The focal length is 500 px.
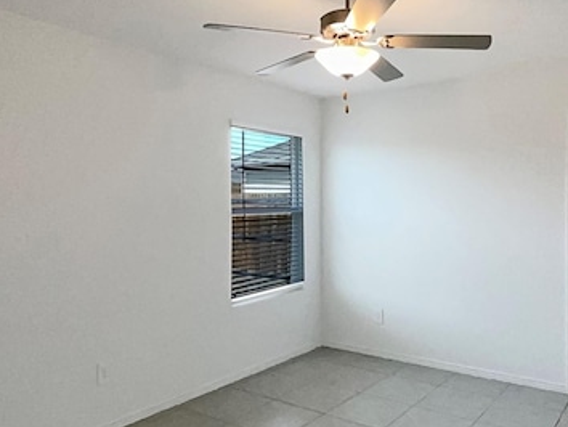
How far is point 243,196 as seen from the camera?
167 inches

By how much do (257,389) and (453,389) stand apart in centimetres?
153

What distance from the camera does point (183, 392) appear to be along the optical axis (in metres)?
3.63

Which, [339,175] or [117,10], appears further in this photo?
[339,175]

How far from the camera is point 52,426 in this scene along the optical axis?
2953 millimetres

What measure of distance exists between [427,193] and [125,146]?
2.36 m

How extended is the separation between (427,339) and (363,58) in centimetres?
270

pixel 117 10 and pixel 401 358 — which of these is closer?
pixel 117 10

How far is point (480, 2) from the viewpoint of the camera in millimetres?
2582

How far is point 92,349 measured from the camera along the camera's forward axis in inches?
125

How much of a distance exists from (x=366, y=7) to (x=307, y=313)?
323 cm

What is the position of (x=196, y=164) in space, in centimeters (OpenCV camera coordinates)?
(-61, -33, 382)

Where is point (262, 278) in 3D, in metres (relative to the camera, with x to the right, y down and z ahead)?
(-0.18, 0.59, 4.44)

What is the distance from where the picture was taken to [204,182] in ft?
12.7

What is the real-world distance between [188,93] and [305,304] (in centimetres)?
214

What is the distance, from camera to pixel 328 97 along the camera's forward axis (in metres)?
4.86

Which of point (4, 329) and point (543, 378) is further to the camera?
point (543, 378)

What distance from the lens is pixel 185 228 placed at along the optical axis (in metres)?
3.73

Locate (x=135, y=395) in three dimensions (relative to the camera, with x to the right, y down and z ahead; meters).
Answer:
(-0.98, 1.23, 3.36)

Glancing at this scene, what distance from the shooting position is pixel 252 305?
13.8 ft

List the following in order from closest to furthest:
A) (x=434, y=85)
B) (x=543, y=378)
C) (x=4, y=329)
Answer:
(x=4, y=329), (x=543, y=378), (x=434, y=85)

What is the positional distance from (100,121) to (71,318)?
47.4 inches

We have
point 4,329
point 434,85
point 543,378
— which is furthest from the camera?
point 434,85
